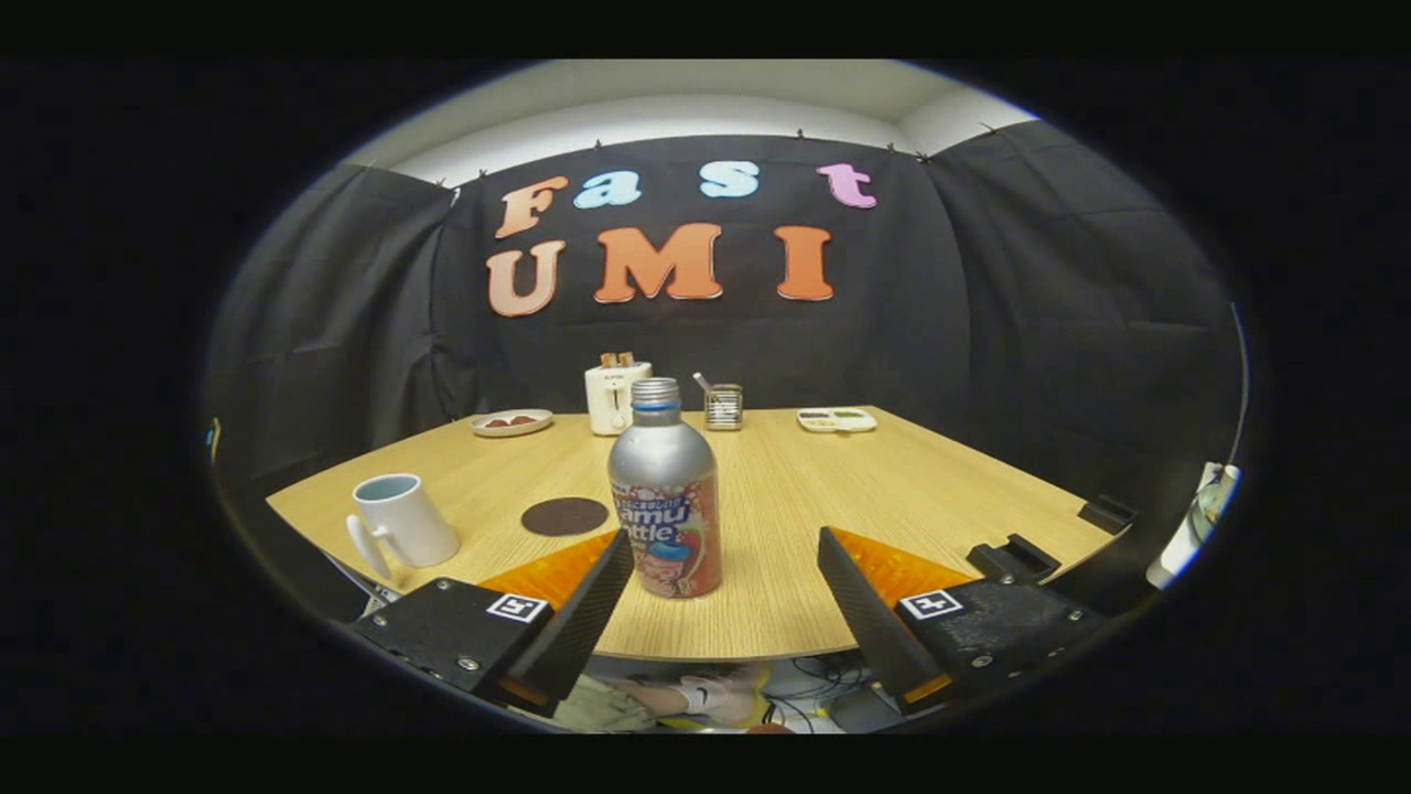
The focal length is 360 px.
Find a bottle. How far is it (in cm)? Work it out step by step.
Position in the image: (658, 459)
Edge pixels: (611, 490), (717, 485)
Size in pixels = √((717 - 611)² + (490 - 485)²) = 106 px
Actual size ≈ 5.9 cm
Depth = focal length · actual size / size in pixels = 360 · 5.9 / 106 = 20.0 cm
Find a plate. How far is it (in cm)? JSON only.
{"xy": [531, 411], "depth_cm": 83.4}
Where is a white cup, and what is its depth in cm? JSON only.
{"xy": [428, 547], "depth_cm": 21.7}
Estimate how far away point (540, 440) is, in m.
0.66
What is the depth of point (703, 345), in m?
0.91
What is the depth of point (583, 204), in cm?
80.5
